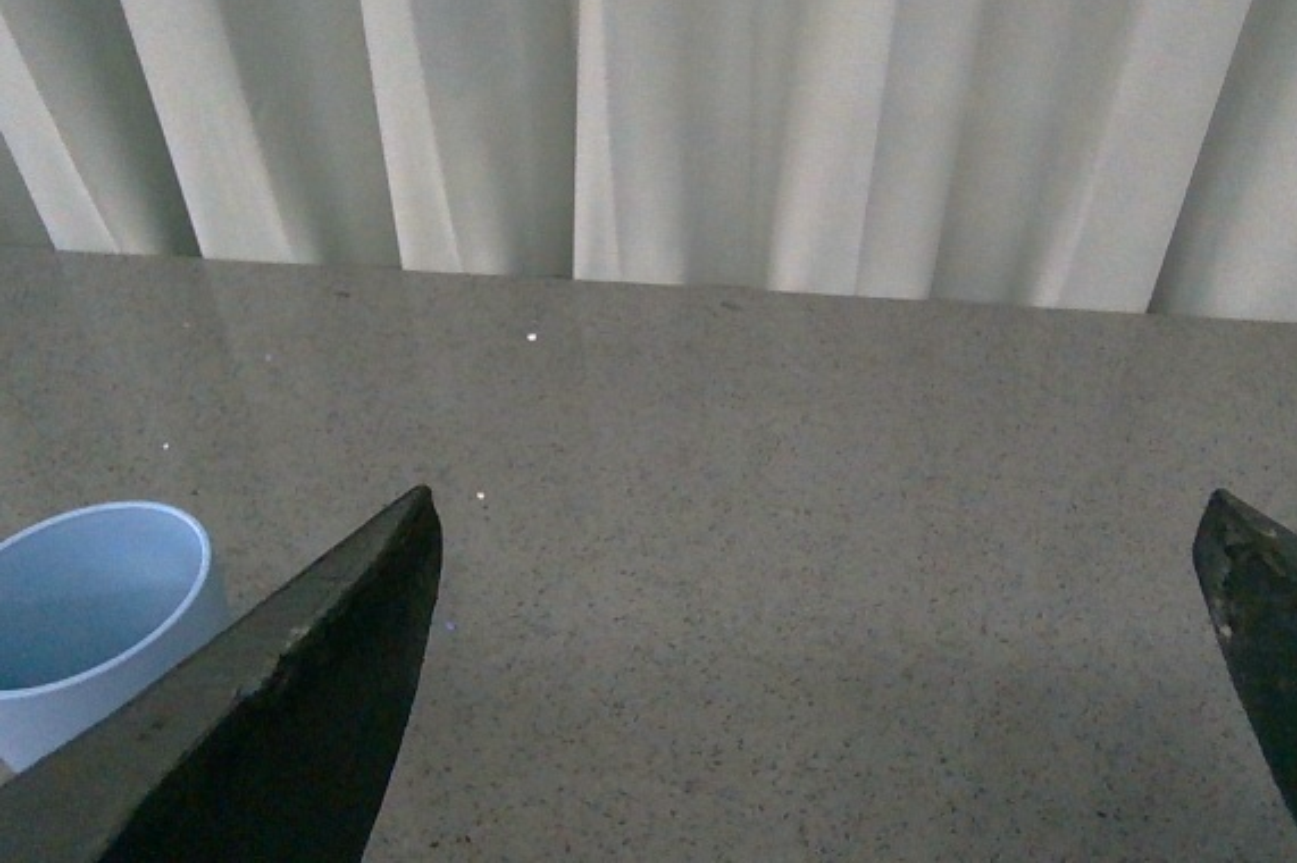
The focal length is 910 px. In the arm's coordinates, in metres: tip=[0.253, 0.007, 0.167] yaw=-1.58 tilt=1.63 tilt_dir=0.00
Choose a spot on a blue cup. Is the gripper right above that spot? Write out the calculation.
Blue cup: pixel (91, 600)
Spot straight below the gripper: below the picture
Error right in the picture ≈ -0.242 m
Error up in the picture ≈ 0.173 m
Picture right, in the arm's axes = (cos(yaw), sin(yaw)) = (cos(-1.58), sin(-1.58)) = (-0.009, -1.000)
Picture up, in the arm's axes = (-sin(yaw), cos(yaw)) = (1.000, -0.009)
Move = error right × picture right + error up × picture up = -0.242 × (-0.009, -1.000) + 0.173 × (1.000, -0.009) = (0.175, 0.240) m
Target = tip + move = (0.253, 0.007) + (0.175, 0.240) = (0.428, 0.247) m
Length of the move = √(0.175² + 0.240²) = 0.297 m
Lined up (within 0.02 m)? 0.297 ≥ 0.02, so no
